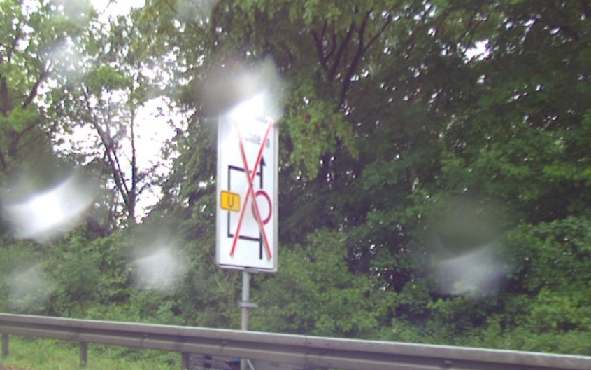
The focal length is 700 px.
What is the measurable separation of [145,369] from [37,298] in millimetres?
4402

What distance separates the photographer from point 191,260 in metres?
13.3

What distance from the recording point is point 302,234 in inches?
460

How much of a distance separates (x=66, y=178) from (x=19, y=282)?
898 centimetres

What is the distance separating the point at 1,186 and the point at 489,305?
1389 centimetres

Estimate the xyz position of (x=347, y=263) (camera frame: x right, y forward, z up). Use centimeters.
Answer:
(73, 1015, -111)

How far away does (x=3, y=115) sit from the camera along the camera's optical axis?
19.8 metres

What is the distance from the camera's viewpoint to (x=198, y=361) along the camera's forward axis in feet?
28.8

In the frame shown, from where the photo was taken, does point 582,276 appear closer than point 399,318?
Yes

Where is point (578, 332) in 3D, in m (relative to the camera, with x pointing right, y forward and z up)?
(3.40, 8.79, -1.75)

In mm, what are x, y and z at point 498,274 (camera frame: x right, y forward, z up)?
(2770, 9998, -1215)

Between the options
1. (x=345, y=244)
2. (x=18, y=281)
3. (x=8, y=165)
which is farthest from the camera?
(x=8, y=165)

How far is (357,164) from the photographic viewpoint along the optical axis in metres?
11.7

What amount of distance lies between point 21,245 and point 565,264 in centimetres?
1135

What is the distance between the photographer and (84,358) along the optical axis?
9303 millimetres

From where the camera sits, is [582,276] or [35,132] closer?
[582,276]

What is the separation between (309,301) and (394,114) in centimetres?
403

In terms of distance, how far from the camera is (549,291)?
9736 millimetres

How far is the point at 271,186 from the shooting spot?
9.37m

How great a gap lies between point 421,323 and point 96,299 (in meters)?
6.18

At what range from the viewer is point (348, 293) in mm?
9304

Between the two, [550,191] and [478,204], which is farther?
[478,204]

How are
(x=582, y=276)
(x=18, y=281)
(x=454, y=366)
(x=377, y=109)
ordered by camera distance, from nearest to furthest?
(x=454, y=366)
(x=582, y=276)
(x=377, y=109)
(x=18, y=281)
